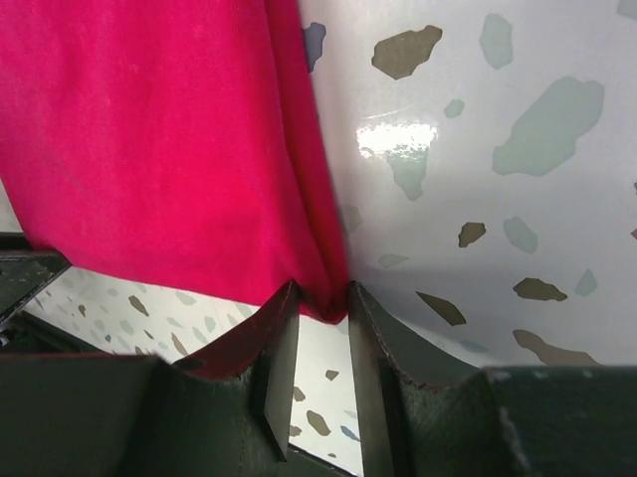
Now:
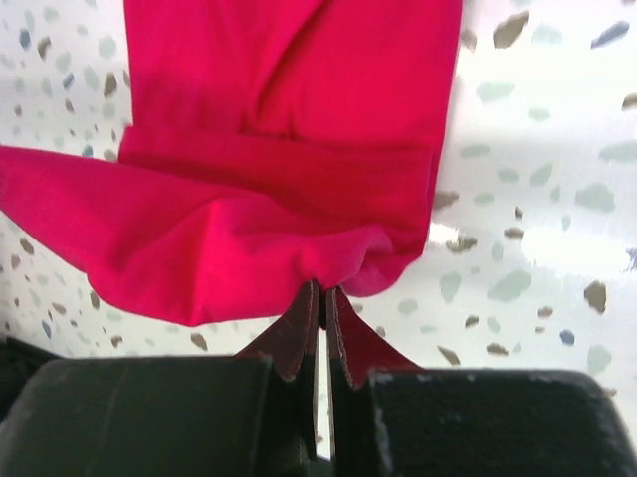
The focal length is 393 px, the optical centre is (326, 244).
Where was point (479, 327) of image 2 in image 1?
[489, 245]
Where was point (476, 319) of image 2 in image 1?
[479, 229]
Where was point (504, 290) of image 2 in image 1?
[532, 146]
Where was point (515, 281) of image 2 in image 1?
[557, 114]
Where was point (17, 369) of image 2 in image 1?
[28, 343]
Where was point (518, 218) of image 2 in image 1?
out of view
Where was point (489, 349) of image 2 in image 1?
[520, 291]
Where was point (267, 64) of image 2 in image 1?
out of view
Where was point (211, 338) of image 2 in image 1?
[146, 300]
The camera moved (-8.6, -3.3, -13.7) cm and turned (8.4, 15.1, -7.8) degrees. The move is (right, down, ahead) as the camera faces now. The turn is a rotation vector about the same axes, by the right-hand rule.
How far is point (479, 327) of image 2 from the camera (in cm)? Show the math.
Same point in image 1: (489, 245)
Lens distortion: small
With the camera's turn undone = (489, 245) rotated by (-8.4, -15.1, 7.8) degrees = (373, 315)
Disparity in x = 373 - 479 = -106 px
Pixels from centre = 373 - 326 = 47 px
Depth = (focal length * move right - pixels from centre * move ahead) / disparity = (393 * (-8.6) - 47 * (-13.7)) / (-106) = (-3379.8 - (-643.9)) / (-106) = -2735.9 / (-106) = 25.8 cm
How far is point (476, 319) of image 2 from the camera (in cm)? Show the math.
Same point in image 1: (479, 229)
Lens distortion: small
With the camera's turn undone = (479, 229) rotated by (-8.4, -15.1, 7.8) degrees = (366, 299)
Disparity in x = 366 - 476 = -110 px
Pixels from centre = 366 - 326 = 40 px
Depth = (focal length * move right - pixels from centre * move ahead) / disparity = (393 * (-8.6) - 40 * (-13.7)) / (-110) = (-3379.8 - (-548)) / (-110) = -2831.8 / (-110) = 25.7 cm
